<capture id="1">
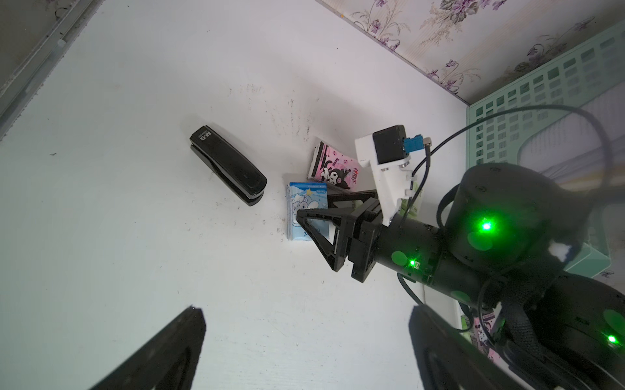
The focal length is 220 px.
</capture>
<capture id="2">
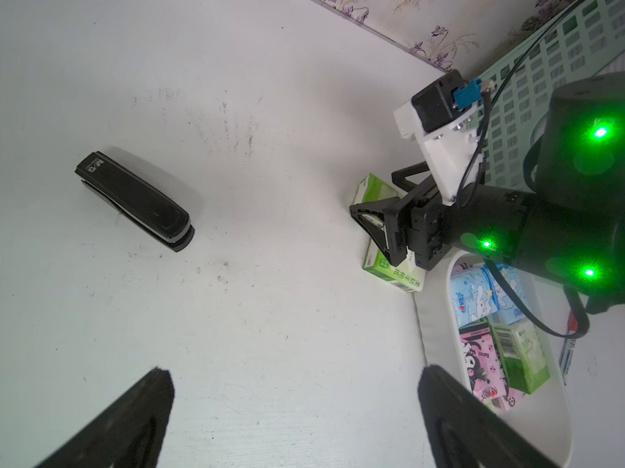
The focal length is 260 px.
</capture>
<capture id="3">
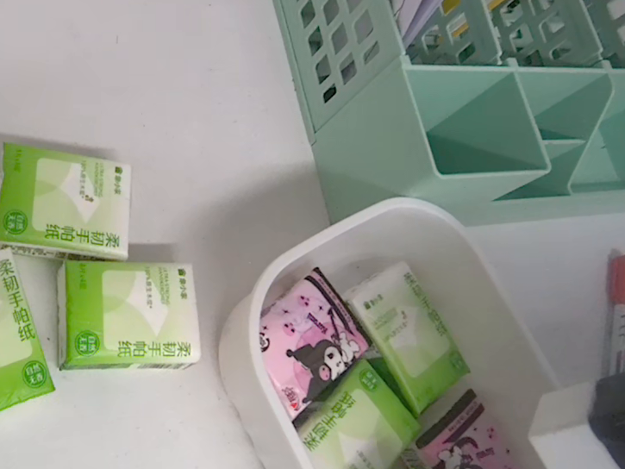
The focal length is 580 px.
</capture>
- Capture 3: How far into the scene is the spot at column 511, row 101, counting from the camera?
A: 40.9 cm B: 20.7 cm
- A
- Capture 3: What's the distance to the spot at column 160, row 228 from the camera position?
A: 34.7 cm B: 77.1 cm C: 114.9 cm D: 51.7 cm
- A
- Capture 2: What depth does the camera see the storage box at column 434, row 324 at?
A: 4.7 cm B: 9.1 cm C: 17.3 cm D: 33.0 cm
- D
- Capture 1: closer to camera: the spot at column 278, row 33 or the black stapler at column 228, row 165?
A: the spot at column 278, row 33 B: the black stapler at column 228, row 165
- B
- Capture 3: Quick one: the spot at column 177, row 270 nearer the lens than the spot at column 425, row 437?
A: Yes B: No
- A
